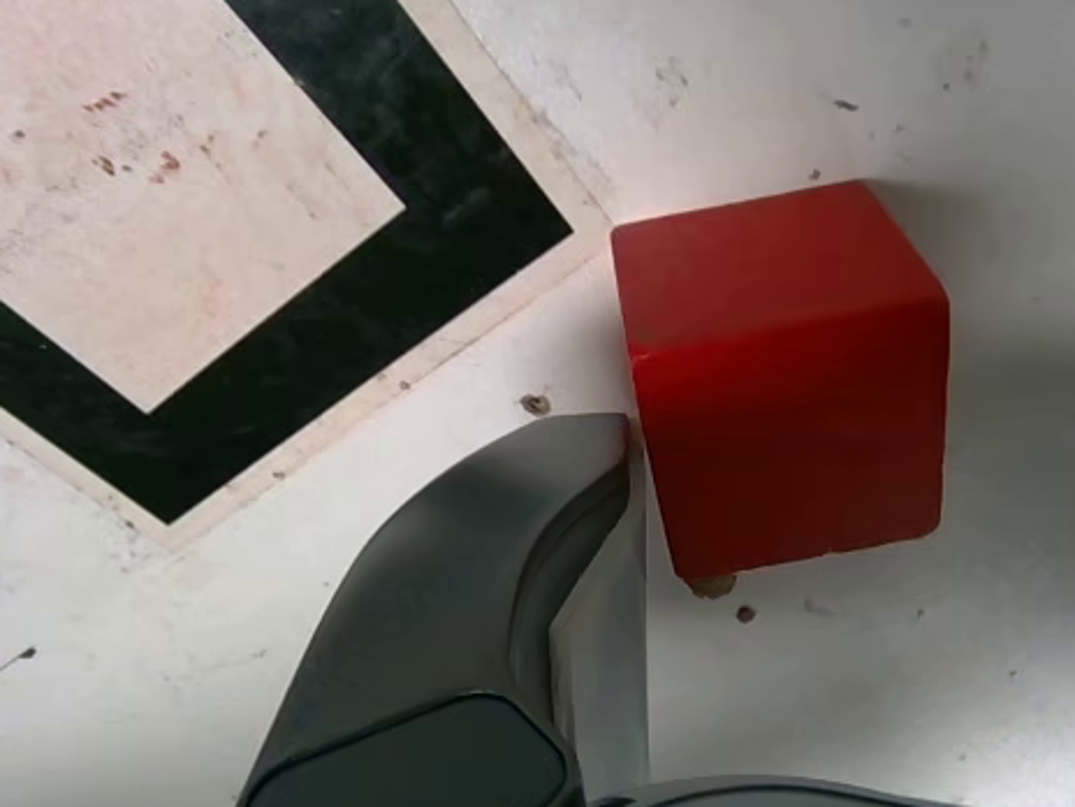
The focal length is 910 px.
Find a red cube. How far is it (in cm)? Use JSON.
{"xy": [786, 318], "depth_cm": 10.9}
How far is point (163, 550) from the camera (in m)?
0.175
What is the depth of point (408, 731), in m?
0.073
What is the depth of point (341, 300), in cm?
14.4
